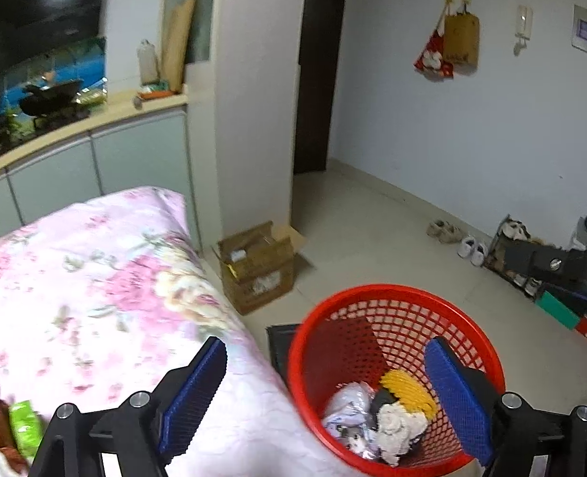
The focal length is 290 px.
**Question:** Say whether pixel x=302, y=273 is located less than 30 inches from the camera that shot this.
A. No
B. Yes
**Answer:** A.

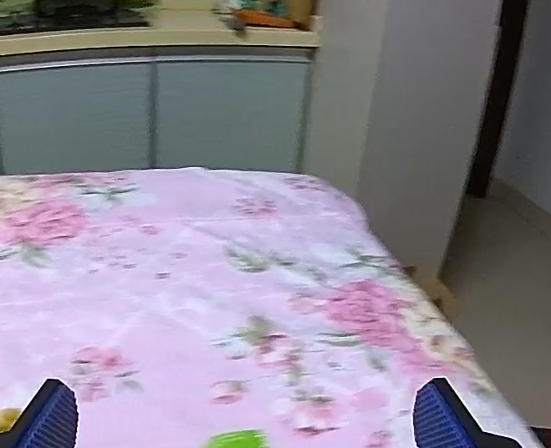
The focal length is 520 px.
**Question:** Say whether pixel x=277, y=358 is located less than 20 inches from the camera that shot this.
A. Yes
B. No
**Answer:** A.

